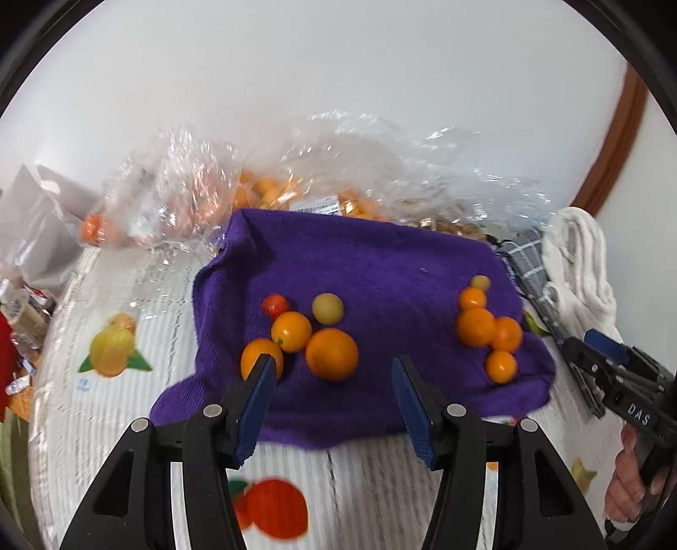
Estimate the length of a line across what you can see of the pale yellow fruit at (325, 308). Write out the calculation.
Actual size: about 2.6 cm
Endpoints: (312, 308), (343, 308)
Apparent size = 343 - 312 = 31 px
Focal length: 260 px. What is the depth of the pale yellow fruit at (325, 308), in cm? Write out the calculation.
Depth = focal length * actual size / apparent size = 260 * 2.6 / 31 = 21.8 cm
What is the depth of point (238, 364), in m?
0.18
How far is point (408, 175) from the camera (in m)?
0.30
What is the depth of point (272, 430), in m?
0.14
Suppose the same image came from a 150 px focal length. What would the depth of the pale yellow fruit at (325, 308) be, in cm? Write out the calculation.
Depth = focal length * actual size / apparent size = 150 * 2.6 / 31 = 12.6 cm
